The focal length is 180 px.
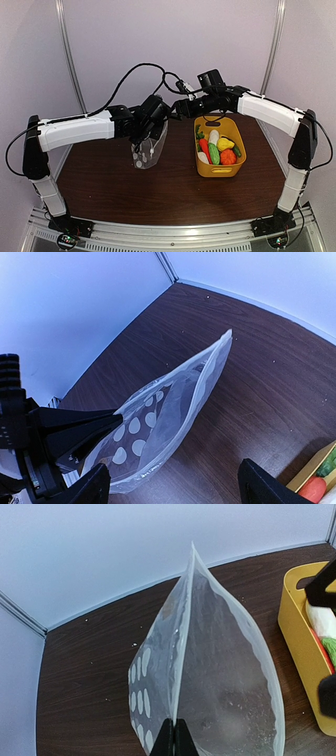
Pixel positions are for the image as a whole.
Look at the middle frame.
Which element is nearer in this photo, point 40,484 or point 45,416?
point 40,484

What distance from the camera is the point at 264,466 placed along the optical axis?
0.265 meters

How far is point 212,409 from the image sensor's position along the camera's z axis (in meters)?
0.361

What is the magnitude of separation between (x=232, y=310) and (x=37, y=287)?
0.613 m

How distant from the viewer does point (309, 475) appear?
0.629ft

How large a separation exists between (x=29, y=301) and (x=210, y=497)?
0.722 m

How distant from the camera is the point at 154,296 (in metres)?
0.675

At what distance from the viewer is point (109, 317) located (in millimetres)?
643

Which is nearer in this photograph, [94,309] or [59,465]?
[59,465]

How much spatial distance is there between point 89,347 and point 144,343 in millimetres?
267

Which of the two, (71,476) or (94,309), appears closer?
(71,476)

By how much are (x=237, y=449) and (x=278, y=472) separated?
0.093 meters

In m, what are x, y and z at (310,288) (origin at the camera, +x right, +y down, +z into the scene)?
(0.311, -0.196, 0.275)

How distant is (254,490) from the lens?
6.9 centimetres

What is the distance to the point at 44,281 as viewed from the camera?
41.3 cm

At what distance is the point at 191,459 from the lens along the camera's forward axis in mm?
328

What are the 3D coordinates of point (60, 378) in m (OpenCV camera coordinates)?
(-0.452, 0.006, 0.638)
